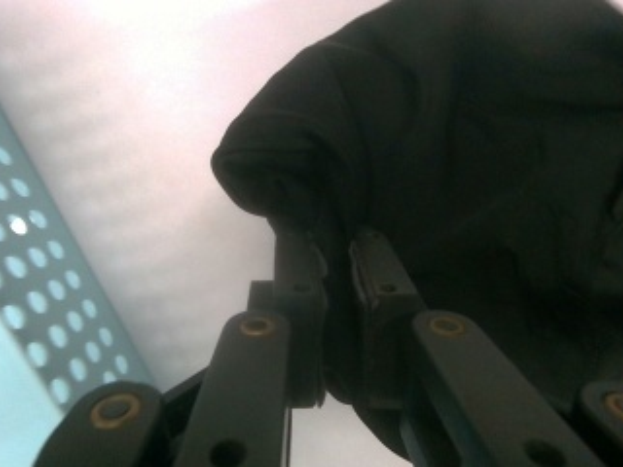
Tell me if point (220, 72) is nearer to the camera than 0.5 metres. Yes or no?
yes

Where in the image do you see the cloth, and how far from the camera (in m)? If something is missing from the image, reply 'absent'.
(497, 176), 0.189 metres

